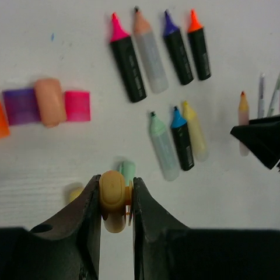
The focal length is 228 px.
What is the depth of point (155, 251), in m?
0.05
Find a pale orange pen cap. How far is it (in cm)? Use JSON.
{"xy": [110, 191], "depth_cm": 11.6}
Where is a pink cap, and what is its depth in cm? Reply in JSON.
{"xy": [77, 106], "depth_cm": 22.4}
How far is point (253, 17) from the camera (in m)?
0.43
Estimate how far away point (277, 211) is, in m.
0.61
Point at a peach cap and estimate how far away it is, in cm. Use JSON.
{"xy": [50, 102], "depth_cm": 20.4}
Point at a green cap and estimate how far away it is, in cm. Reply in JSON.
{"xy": [127, 170], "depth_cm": 26.4}
